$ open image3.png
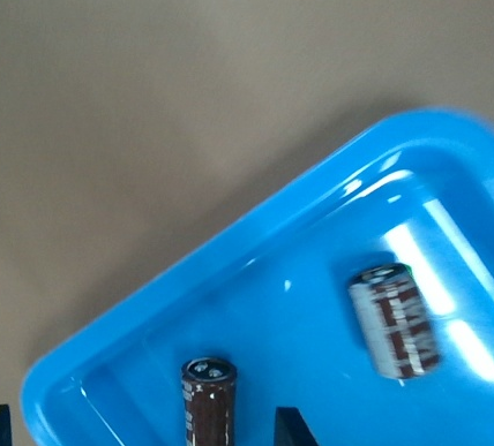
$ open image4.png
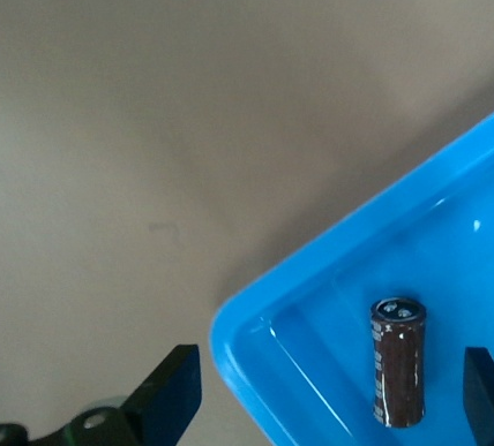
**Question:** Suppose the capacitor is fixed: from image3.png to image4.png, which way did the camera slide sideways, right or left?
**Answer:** left

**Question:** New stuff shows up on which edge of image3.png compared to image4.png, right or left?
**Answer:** right

